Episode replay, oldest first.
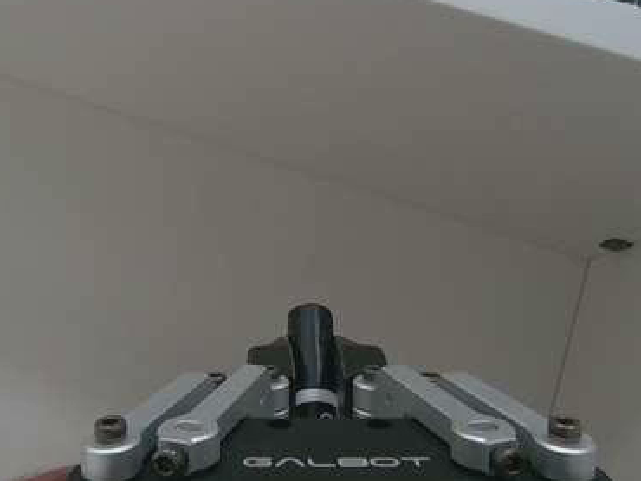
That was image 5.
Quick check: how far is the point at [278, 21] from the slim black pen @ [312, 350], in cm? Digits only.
12.9
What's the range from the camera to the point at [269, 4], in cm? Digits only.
24.3
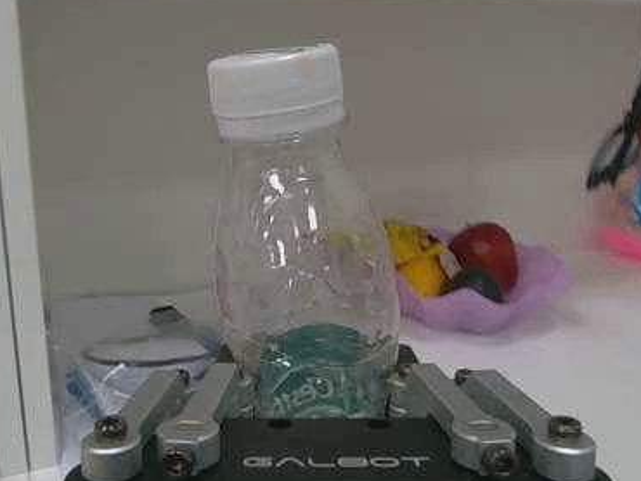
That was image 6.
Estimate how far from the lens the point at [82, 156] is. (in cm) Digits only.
65.5
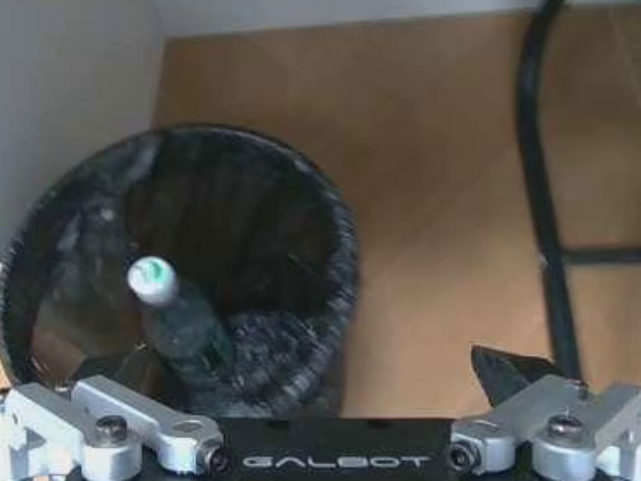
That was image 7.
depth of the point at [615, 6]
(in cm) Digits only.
96.3
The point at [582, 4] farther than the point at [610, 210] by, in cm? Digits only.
16.6
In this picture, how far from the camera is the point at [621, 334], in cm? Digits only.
72.7
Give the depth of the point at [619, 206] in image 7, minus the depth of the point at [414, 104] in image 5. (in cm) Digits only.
51.4
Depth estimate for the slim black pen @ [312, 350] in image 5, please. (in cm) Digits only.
19.6
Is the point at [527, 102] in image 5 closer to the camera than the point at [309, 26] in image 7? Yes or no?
Yes
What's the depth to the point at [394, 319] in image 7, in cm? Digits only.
76.1
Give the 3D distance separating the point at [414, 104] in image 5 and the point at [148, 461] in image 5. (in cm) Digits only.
20.5
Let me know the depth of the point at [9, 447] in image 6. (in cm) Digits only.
45.9
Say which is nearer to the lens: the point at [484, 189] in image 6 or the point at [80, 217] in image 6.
point at [80, 217] in image 6
